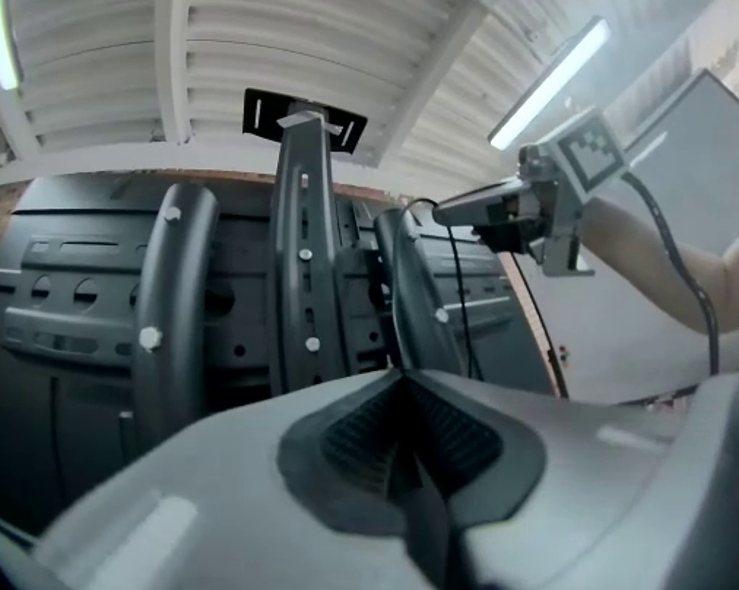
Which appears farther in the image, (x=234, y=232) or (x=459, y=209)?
(x=234, y=232)

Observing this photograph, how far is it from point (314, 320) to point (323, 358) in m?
0.03

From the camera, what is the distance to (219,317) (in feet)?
0.54

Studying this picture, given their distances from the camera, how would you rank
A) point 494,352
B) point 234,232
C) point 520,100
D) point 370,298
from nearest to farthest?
point 370,298 → point 234,232 → point 494,352 → point 520,100

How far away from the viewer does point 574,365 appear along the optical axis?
0.70 meters

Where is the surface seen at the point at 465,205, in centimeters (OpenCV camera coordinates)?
(9.1, -8.5, 18.6)

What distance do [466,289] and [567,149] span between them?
0.710 ft

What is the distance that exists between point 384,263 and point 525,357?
41.2 centimetres

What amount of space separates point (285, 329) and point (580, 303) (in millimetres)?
1042

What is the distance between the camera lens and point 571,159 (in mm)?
109

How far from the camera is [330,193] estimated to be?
0.25m

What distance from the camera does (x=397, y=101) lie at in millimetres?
1091

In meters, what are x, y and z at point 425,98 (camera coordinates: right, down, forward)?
(0.323, -1.176, 0.980)

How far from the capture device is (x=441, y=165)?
1.60 metres

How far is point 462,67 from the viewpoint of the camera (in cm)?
85.9

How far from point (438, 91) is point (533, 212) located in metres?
1.52

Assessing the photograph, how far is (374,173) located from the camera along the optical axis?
1.43m

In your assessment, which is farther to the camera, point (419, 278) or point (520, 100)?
point (520, 100)

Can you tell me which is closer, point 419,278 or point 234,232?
point 419,278

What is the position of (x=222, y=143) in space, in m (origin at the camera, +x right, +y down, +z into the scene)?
(-0.975, -0.932, 1.082)

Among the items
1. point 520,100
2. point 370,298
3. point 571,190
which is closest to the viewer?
point 571,190

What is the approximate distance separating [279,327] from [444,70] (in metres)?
1.50

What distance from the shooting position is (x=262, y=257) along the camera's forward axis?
0.20m
